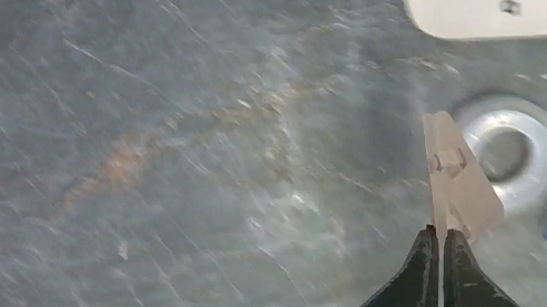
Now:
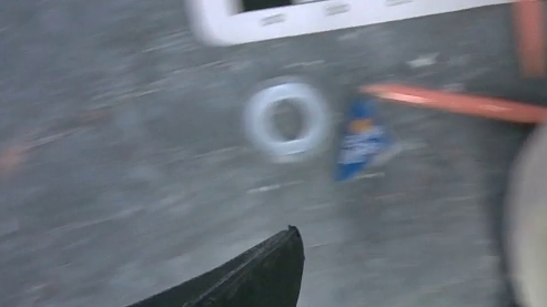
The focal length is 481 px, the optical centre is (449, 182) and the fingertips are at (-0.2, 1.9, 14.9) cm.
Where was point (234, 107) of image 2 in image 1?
[431, 126]
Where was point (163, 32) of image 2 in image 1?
[346, 3]
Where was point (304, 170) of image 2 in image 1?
[510, 218]
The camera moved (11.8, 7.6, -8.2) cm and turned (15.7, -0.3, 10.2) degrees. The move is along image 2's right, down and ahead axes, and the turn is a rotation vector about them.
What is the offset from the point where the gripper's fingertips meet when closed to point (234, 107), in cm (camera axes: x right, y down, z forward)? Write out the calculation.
Same point in image 1: (431, 126)
Lens distortion: small
Without the rotation = (431, 126) rotated by (-15.7, 0.3, -10.2) degrees = (436, 262)
Disparity in x = 436 - 234 = 202 px
Pixels from centre = 436 - 449 = -13 px
Depth = (focal length × move right - pixels from centre × move ahead) / disparity = (481 × 11.8 - (-13) × (-8.2)) / 202 = (5675.8 - 106.6) / 202 = 5569.2 / 202 = 27.6 cm
Right of the camera = (x - centre x) × depth / focal length = (234 - 449) × 27.6 / 481 = -12.3 cm
Down from the camera = (y - centre y) × depth / focal length = (107 - 182) × 27.6 / 481 = -4.3 cm
Offset = (right, down, depth) - fingertips = (-12.3, -4.3, 27.6) - (-0.2, 1.9, 14.9) = (-12.1, -6.2, 12.7) cm
Would closing now pinch that exact spot? no
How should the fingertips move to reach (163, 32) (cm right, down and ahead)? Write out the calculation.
Same point in image 1: (346, 3)
Lens distortion: small
Without the rotation = (346, 3) rotated by (-15.7, 0.3, -10.2) degrees = (337, 161)
Disparity in x = 337 - 163 = 174 px
Pixels from centre = 337 - 449 = -112 px
Depth = (focal length × move right - pixels from centre × move ahead) / disparity = (481 × 11.8 - (-112) × (-8.2)) / 174 = (5675.8 - 918.4) / 174 = 4757.4 / 174 = 27.3 cm
Right of the camera ≈ -16.4 cm
Down from the camera ≈ -8.6 cm
Offset = (right, down, depth) - fingertips = (-16.4, -8.6, 27.3) - (-0.2, 1.9, 14.9) = (-16.2, -10.5, 12.4) cm
Would closing now pinch that exact spot? no
